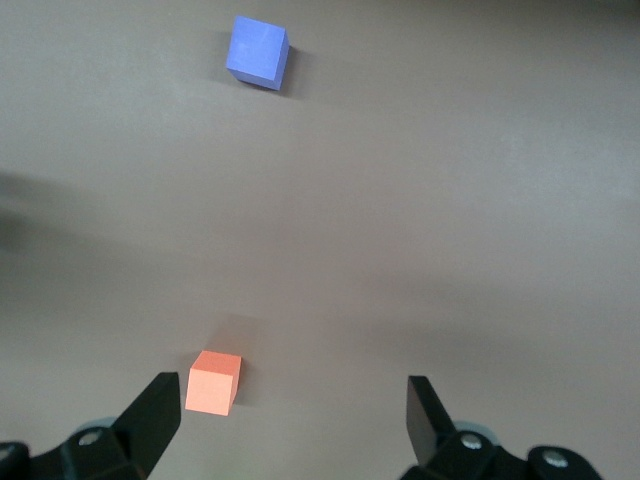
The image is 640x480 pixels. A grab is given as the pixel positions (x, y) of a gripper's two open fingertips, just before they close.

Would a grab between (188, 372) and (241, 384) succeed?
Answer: Yes

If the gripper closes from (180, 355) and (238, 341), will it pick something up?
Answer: No

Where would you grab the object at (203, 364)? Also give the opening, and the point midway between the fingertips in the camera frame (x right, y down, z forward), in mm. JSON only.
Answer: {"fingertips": [[187, 372], [242, 389]], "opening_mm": 83, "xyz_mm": [-158, 205, 564]}

